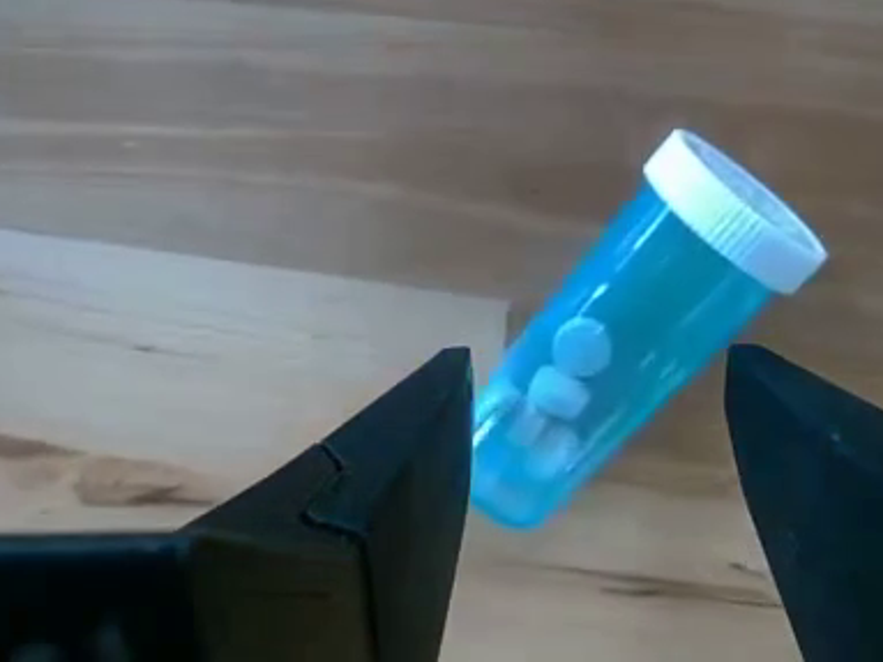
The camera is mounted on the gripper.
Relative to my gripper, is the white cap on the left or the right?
right
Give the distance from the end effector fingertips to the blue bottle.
0.9in
